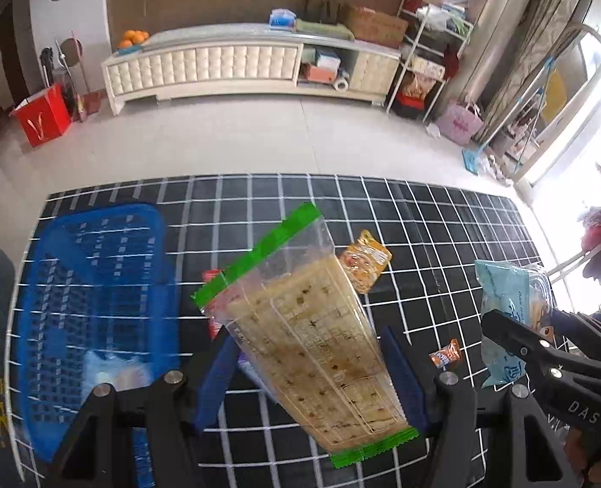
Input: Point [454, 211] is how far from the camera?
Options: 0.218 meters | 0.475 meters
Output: 0.475 meters
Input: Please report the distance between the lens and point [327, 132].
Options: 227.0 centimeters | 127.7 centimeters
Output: 127.7 centimeters
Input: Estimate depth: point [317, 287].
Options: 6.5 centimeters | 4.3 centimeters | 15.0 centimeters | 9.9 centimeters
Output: 9.9 centimeters
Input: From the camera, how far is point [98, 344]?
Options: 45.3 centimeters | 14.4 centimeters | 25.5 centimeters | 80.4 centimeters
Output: 25.5 centimeters
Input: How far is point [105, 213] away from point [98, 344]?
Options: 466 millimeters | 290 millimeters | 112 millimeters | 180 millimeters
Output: 180 millimeters
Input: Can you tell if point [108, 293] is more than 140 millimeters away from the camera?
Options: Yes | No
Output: Yes
